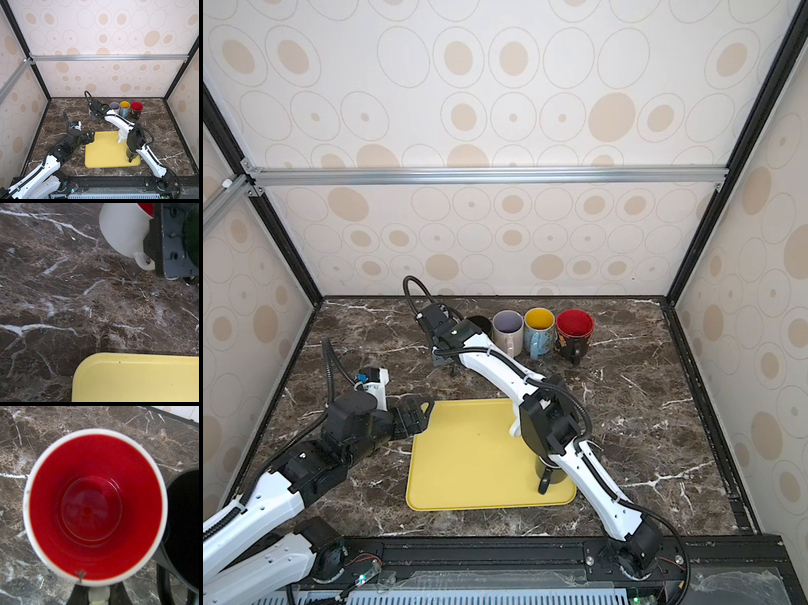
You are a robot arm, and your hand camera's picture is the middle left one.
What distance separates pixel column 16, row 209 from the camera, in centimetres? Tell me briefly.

Pixel column 16, row 209 appears at a camera distance of 35.1 centimetres.

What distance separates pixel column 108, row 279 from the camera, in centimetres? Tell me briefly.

Pixel column 108, row 279 appears at a camera distance of 33.1 centimetres.

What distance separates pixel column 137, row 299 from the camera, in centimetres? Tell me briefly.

Pixel column 137, row 299 appears at a camera distance of 32.5 centimetres.

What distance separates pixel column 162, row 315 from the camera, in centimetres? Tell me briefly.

Pixel column 162, row 315 appears at a camera distance of 32.0 centimetres.

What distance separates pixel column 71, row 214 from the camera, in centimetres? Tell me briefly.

Pixel column 71, row 214 appears at a camera distance of 37.5 centimetres.

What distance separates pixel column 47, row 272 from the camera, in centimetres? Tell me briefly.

Pixel column 47, row 272 appears at a camera distance of 31.2 centimetres.

